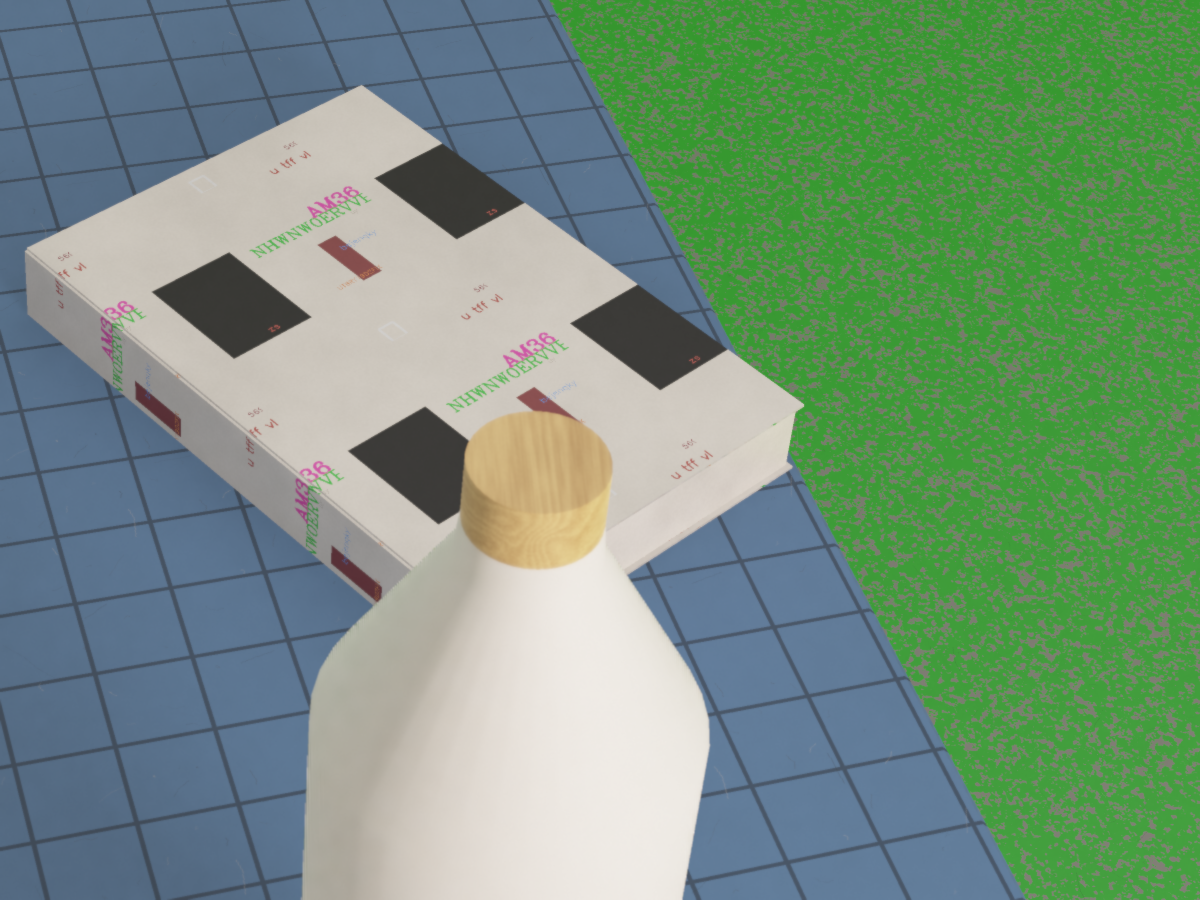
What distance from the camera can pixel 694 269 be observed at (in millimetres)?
2496

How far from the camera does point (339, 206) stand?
3.638 ft

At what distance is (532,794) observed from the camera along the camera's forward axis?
2.064 ft

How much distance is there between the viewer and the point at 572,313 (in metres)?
1.078

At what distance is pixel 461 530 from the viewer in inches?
24.39

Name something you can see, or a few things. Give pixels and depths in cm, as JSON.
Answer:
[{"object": "book", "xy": [394, 342], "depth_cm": 105.7}]

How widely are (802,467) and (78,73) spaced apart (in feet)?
3.936

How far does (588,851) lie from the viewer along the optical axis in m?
0.636

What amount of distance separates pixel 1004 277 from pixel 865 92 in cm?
26.5

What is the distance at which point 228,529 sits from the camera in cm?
102.6

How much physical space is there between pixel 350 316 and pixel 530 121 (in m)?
0.176

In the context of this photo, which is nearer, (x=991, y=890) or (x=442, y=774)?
(x=442, y=774)

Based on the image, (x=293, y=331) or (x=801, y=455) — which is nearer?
(x=293, y=331)

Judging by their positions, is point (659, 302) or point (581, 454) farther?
point (659, 302)

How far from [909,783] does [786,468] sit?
0.479 feet

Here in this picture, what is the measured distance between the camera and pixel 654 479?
3.344ft

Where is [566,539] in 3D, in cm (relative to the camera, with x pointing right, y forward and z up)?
(-0.7, 60.8, -1.8)

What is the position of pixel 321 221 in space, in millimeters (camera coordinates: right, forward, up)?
(-101, 1102, 83)
